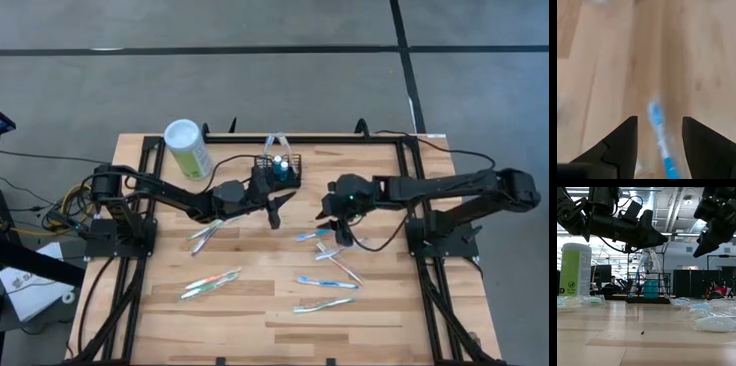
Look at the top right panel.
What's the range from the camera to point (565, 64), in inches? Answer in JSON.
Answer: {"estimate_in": 10.9}
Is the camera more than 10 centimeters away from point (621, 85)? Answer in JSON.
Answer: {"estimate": true}
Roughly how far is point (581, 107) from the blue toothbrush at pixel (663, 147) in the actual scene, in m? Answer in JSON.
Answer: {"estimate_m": 0.115}
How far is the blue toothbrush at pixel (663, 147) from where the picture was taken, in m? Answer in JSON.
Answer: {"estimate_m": 0.221}
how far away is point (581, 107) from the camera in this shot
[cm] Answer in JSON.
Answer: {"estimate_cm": 25.0}
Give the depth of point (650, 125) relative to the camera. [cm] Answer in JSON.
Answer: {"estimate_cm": 23.5}
